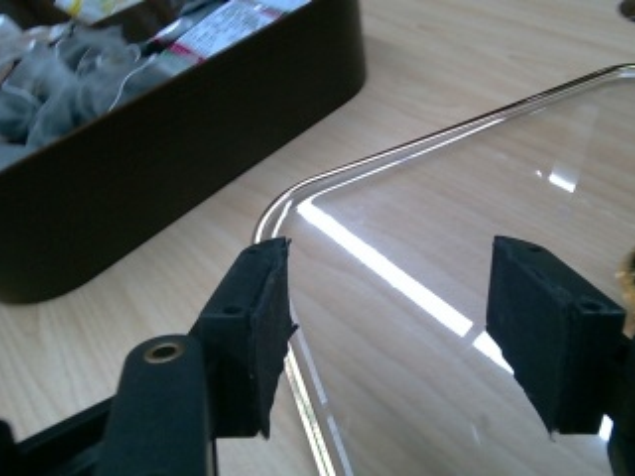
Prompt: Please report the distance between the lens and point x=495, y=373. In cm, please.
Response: ~15 cm

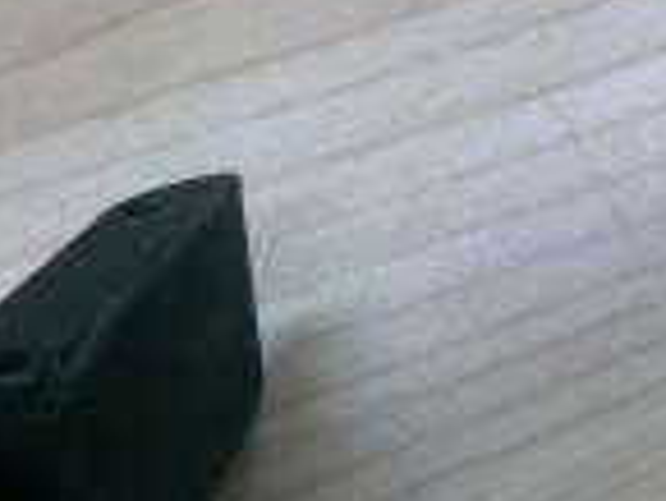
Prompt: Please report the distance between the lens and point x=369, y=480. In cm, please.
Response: ~10 cm

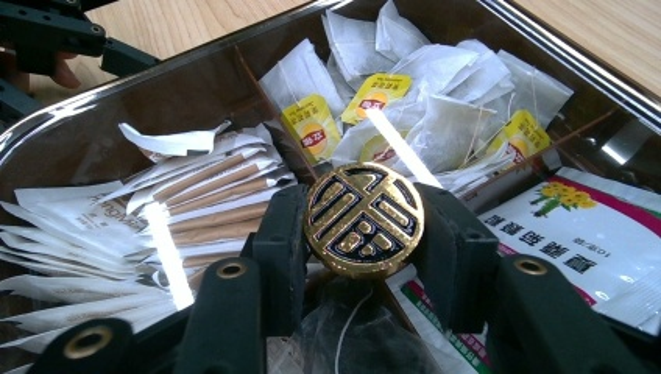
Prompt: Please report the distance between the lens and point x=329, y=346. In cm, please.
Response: ~10 cm

